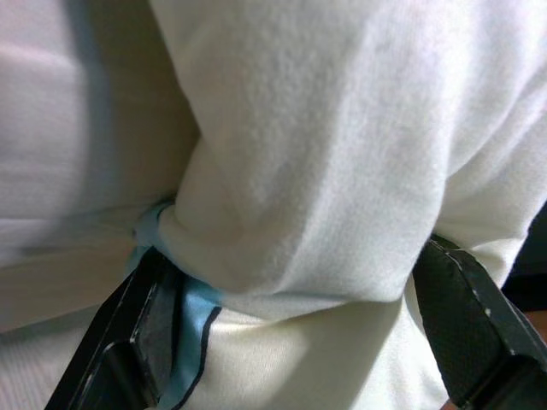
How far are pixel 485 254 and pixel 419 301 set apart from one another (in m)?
0.021

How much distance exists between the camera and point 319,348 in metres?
0.101

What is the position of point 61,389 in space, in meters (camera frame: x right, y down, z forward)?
(-0.040, 0.034, 0.063)

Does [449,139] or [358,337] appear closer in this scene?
[449,139]

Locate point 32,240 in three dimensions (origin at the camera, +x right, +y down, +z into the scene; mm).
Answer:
(-58, 9, 82)

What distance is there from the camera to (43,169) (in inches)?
2.57

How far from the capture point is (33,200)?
0.231 ft

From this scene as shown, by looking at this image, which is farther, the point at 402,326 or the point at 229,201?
the point at 402,326

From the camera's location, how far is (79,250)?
3.65 inches

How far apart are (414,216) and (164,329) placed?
6.1 centimetres

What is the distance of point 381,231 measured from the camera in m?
0.065

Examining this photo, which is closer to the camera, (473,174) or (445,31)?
(445,31)

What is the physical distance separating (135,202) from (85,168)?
0.050ft

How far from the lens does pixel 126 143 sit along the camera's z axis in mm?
67

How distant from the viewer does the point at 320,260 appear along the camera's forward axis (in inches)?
2.43

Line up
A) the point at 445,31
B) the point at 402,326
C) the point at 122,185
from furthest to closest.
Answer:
1. the point at 402,326
2. the point at 122,185
3. the point at 445,31

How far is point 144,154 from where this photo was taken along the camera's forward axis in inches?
2.76

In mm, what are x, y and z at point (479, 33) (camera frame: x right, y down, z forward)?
(33, -28, 56)

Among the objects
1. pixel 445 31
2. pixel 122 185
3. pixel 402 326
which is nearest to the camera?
pixel 445 31

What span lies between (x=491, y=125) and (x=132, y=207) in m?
0.078

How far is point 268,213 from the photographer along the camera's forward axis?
0.058m

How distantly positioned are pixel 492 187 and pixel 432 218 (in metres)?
0.028

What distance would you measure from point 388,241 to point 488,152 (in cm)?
3.4
